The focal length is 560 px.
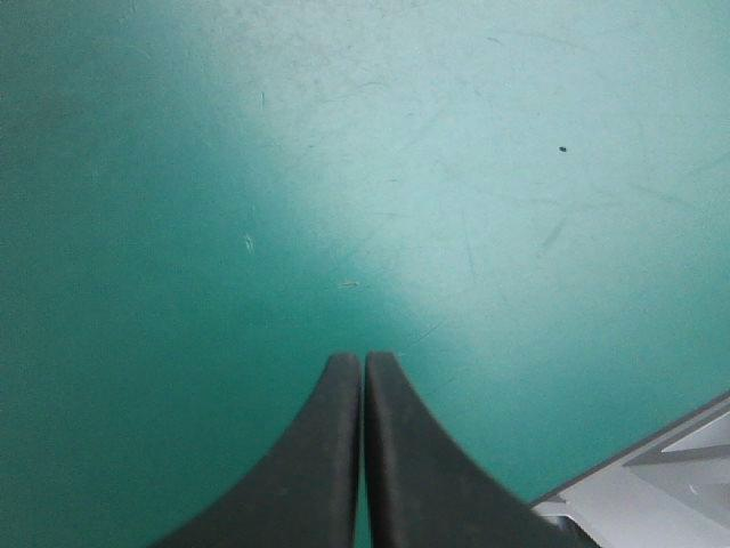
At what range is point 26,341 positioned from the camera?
25.7cm

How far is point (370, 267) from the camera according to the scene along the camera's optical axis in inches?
10.20

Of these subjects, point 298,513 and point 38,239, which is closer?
point 298,513

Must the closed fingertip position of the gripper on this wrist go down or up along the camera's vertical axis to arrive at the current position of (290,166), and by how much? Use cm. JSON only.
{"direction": "up", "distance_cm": 6.8}

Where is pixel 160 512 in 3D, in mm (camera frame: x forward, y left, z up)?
(254, 89, -119)

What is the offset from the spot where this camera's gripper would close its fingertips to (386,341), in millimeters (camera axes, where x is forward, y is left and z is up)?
(137, -10, -12)

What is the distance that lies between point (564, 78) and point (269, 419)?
20.6cm

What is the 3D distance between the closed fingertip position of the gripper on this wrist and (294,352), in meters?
0.142

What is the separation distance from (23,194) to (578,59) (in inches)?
10.29

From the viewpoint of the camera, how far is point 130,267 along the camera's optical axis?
0.848ft

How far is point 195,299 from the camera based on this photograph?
25.8 cm

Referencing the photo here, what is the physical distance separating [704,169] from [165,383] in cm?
26.2

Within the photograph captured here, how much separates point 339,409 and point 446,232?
0.576ft

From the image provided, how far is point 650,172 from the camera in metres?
0.259

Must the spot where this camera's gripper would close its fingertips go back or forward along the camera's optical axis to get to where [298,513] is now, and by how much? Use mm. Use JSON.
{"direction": "back", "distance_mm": 56}

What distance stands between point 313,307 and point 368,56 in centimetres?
12.0

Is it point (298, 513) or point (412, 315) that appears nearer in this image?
point (298, 513)

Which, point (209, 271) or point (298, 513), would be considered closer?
point (298, 513)

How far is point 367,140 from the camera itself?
261 millimetres

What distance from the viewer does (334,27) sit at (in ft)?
0.868

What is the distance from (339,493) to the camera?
0.225ft

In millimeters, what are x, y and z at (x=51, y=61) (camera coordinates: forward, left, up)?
(260, 141, 84)

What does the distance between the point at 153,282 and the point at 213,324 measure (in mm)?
34

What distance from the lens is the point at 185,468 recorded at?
25.3 cm

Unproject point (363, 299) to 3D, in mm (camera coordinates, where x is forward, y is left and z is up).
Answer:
(259, -1, -25)
